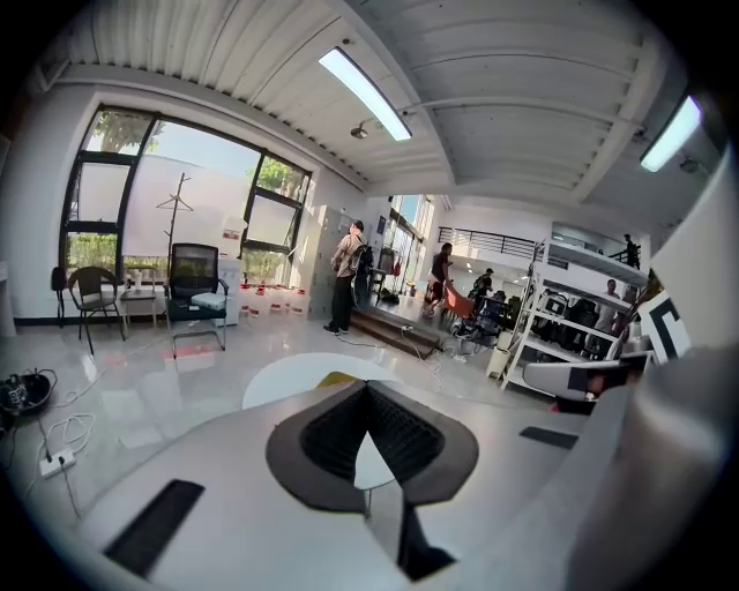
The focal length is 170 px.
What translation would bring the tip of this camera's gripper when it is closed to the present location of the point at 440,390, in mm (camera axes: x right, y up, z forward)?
(760, -862, 1407)

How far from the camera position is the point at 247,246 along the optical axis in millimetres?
2240

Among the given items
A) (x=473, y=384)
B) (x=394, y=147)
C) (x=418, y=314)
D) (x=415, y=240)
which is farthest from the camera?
(x=415, y=240)

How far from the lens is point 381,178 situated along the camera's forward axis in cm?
302.7

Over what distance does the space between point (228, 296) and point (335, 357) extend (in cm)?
182.8

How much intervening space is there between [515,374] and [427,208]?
5.015 metres

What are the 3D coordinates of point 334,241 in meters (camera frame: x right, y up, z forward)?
(-0.449, 0.891, 2.624)

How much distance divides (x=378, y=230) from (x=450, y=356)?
323.1 cm

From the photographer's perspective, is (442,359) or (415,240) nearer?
(442,359)

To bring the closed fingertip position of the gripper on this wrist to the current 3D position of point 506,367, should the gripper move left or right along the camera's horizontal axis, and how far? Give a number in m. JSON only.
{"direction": "right", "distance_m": 1.877}

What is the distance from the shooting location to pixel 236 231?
1664 mm

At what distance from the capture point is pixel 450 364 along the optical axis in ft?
6.942

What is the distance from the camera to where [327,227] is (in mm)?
2472

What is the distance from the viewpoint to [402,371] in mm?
1791

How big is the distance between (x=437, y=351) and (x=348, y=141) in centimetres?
343.6

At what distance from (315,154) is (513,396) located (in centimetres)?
425.4

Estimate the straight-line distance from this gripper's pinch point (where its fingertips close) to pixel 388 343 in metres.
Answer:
2.423

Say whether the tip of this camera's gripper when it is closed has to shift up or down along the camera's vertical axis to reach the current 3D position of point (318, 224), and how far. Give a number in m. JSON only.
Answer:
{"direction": "up", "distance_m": 1.173}

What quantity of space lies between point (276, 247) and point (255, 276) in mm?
577

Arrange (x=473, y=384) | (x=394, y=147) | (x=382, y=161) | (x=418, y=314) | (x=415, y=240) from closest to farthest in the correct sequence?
(x=473, y=384) → (x=394, y=147) → (x=382, y=161) → (x=418, y=314) → (x=415, y=240)

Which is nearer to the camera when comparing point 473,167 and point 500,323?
point 473,167

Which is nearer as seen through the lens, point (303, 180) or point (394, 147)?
point (394, 147)

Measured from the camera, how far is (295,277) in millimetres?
2779

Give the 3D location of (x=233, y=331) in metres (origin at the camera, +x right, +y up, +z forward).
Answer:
(-1.508, -0.390, 1.739)

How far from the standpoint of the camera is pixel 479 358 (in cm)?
227.0

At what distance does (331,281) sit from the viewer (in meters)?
2.795

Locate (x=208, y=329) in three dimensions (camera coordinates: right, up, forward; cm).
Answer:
(-175.8, -35.4, 157.5)
